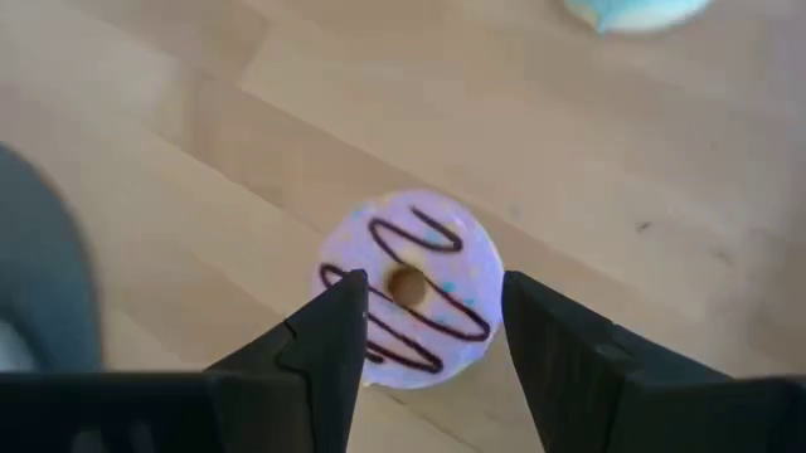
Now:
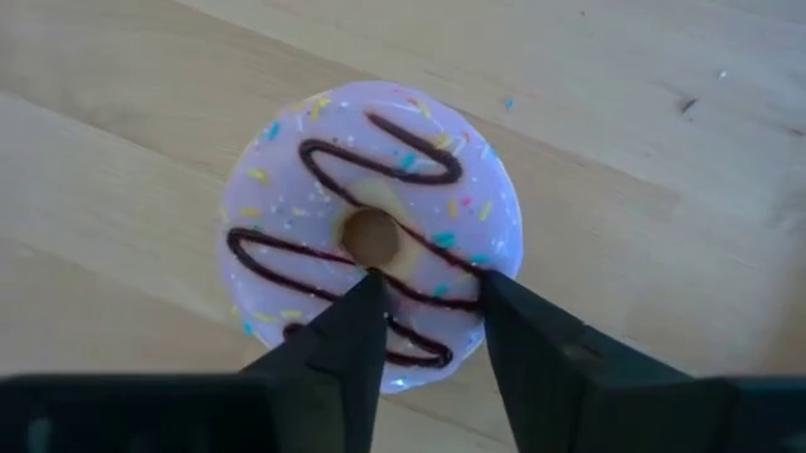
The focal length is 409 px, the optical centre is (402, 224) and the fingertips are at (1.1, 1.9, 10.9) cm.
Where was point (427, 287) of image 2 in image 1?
[433, 315]
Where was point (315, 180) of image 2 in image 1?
[375, 242]
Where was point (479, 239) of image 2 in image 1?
[469, 289]
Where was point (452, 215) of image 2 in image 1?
[454, 272]
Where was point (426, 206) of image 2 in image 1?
[439, 265]
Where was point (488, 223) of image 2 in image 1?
[476, 279]
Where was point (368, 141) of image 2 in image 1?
[409, 222]
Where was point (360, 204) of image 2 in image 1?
[401, 262]
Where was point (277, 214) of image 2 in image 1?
[350, 259]
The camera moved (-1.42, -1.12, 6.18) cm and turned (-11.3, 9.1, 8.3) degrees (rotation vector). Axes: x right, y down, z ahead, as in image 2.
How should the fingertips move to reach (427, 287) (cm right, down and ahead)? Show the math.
Same point in image 1: (433, 315)
Lens distortion: small
Corrected for the turn = (433, 315) rotated by (11.3, -9.1, -8.3) degrees = (375, 232)
Parallax in y = 232 − 287 = -55 px
Pixels from centre = 232 − 224 = 8 px
Depth = (focal length × move down − pixels from centre × move ahead) ÷ parallax = (409 × (-1.12) − 8 × 6.18) ÷ (-55) = (-458.08 − 49.44) ÷ (-55) = -507.52 ÷ (-55) = 9.2 cm
Right of the camera = (x − centre x) × depth ÷ focal length = (427 − 402) × 9.2 ÷ 409 = 0.6 cm
Down from the camera = (y − centre y) × depth ÷ focal length = (287 − 224) × 9.2 ÷ 409 = 1.4 cm
From the fingertips = (right, down, depth) − fingertips = (0.6, 1.4, 9.2) − (1.1, 1.9, 10.9) = (-0.5, -0.5, -1.7) cm
Would the fingertips close on that exact spot? maybe
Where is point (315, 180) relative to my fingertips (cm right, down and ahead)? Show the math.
Same point in image 1: (375, 242)
Lens distortion: small
Corrected for the turn = (375, 242) rotated by (11.3, -9.1, -8.3) degrees = (305, 169)
Parallax in y = 169 − 180 = -11 px
Pixels from centre = 169 − 224 = -55 px
Depth = (focal length × move down − pixels from centre × move ahead) ÷ parallax = (409 × (-1.12) − (-55) × 6.18) ÷ (-11) = (-458.08 − (-339.9)) ÷ (-11) = -118.18 ÷ (-11) = 10.7 cm
Right of the camera = (x − centre x) × depth ÷ focal length = (315 − 402) × 10.7 ÷ 409 = -2.3 cm
Down from the camera = (y − centre y) × depth ÷ focal length = (180 − 224) × 10.7 ÷ 409 = -1.2 cm
From the fingertips = (right, down, depth) − fingertips = (-2.3, -1.2, 10.7) − (1.1, 1.9, 10.9) = (-3.4, -3.1, -0.2) cm
Would the fingertips close on that exact spot? no
